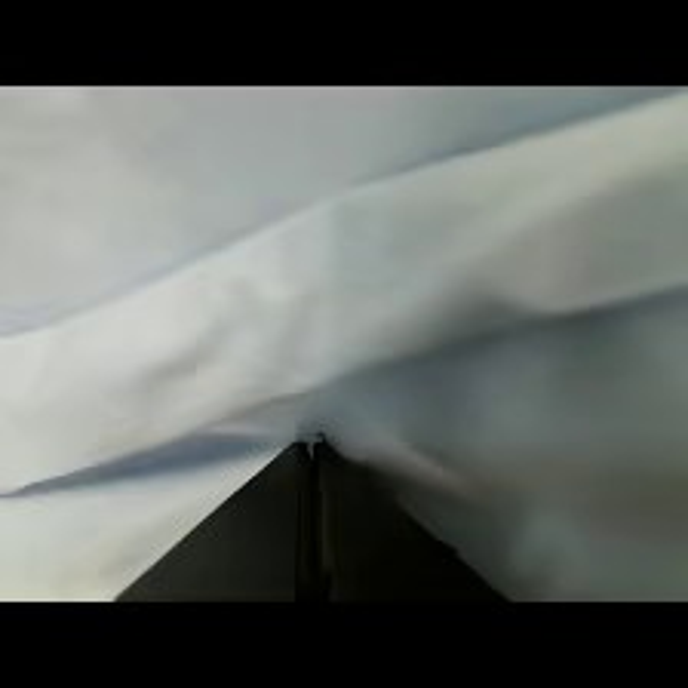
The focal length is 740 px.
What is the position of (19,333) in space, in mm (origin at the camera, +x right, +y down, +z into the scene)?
(-72, -6, 177)

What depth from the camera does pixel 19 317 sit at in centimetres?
17.9

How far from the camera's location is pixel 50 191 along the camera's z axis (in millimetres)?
176

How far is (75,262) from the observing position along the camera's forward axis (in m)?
0.176

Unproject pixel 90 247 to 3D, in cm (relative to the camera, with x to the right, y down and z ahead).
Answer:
(-5.5, -2.6, 17.6)

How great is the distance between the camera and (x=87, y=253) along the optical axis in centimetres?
17.6

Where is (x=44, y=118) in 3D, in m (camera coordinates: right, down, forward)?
(-0.065, -0.056, 0.174)

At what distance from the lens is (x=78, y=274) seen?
0.579 ft

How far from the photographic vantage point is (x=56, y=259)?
0.582 feet

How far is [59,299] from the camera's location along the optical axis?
0.583 ft

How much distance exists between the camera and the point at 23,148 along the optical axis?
173 millimetres

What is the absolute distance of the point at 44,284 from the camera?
17.8 centimetres
